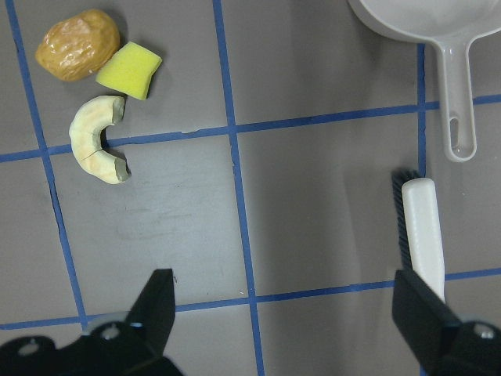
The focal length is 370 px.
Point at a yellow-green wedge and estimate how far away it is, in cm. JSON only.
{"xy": [129, 70], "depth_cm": 41.6}
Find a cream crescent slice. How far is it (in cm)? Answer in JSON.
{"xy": [94, 141], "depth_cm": 43.6}
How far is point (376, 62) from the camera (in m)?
0.447
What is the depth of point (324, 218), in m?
0.488
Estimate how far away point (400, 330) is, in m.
0.135
